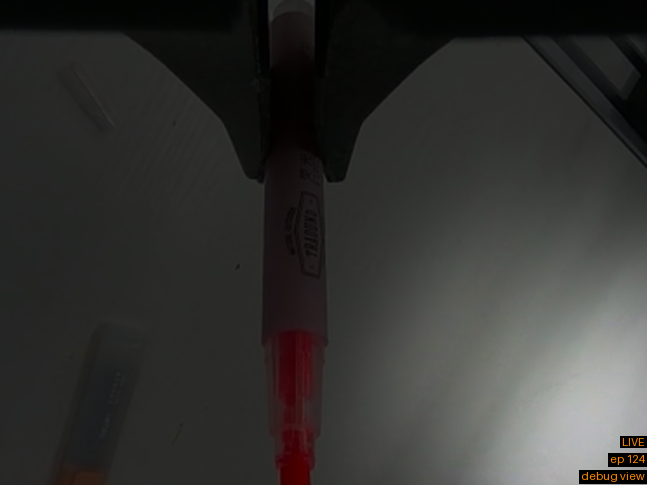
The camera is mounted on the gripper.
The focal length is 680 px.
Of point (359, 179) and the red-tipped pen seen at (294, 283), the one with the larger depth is point (359, 179).
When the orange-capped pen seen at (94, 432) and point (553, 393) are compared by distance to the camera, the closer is the orange-capped pen seen at (94, 432).
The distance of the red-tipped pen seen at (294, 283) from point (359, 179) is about twenty-eight centimetres.
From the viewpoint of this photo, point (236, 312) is thirty-seven centimetres away.
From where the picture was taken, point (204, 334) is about thirty-six centimetres away.
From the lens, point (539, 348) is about forty-nine centimetres away.
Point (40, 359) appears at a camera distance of thirty-two centimetres.
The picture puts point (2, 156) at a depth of thirty centimetres.
